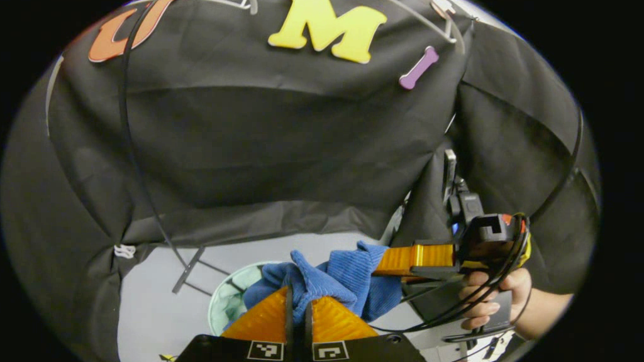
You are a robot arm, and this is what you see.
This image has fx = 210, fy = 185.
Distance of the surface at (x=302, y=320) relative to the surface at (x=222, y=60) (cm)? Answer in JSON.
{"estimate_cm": 59.7}
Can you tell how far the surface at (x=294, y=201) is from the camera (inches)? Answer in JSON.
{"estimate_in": 36.9}
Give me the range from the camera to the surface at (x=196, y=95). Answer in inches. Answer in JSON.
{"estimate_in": 16.8}
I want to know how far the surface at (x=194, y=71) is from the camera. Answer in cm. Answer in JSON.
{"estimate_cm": 37.5}
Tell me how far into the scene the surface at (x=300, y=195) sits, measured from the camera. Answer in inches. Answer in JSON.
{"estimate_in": 35.2}
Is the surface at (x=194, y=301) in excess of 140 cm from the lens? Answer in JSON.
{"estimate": false}
